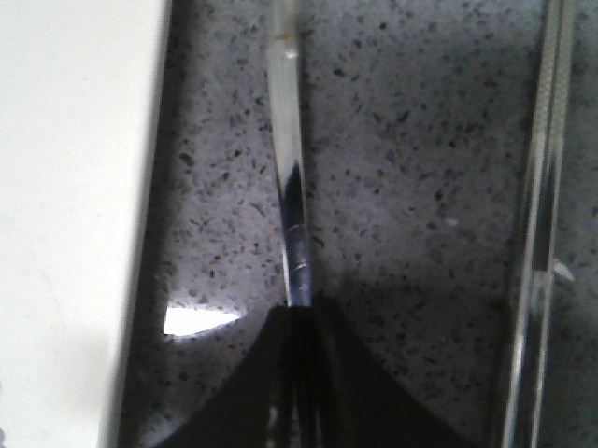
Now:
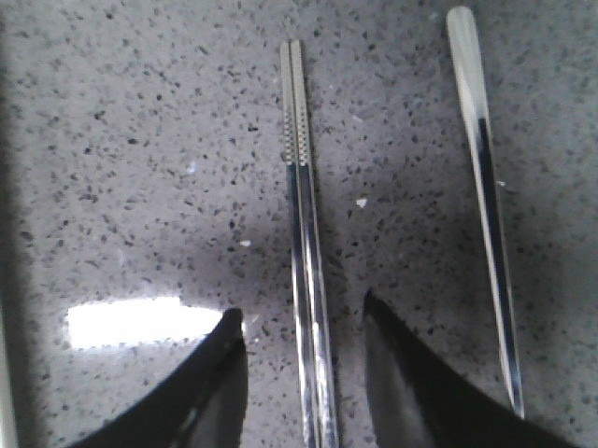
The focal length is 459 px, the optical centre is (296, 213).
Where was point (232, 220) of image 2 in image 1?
[442, 189]
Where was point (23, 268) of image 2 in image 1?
[174, 196]
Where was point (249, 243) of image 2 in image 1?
[458, 221]
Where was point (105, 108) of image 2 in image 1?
[316, 27]
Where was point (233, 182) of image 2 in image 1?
[453, 143]
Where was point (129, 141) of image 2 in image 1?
[336, 70]
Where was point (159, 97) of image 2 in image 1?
[384, 25]
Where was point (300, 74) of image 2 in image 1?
[567, 28]
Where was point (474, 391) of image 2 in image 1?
on the gripper
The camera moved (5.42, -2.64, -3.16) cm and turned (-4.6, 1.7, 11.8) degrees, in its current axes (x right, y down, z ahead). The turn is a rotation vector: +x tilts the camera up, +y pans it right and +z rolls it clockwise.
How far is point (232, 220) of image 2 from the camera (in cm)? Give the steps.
Match in image 1: (442, 189)
Lens distortion: small
Without the rotation = (442, 189) rotated by (4.6, -1.7, -11.8) degrees = (417, 124)
Shift in x = 417 - 232 = 185 px
Pixels from centre = 417 - 296 = 121 px
Depth = (focal length * move right - pixels from centre * move ahead) / shift = (459 * 5.42 - 121 * (-3.16)) / 185 = (2487.78 - (-382.36)) / 185 = 2870.14 / 185 = 15.5 cm
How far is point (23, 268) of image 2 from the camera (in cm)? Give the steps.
Match in image 1: (174, 196)
Lens distortion: small
Without the rotation = (174, 196) rotated by (4.6, -1.7, -11.8) degrees = (154, 186)
Shift in x = 154 - 23 = 131 px
Pixels from centre = 154 - 296 = -142 px
Depth = (focal length * move right - pixels from centre * move ahead) / shift = (459 * 5.42 - (-142) * (-3.16)) / 131 = (2487.78 - 448.72) / 131 = 2039.06 / 131 = 15.6 cm
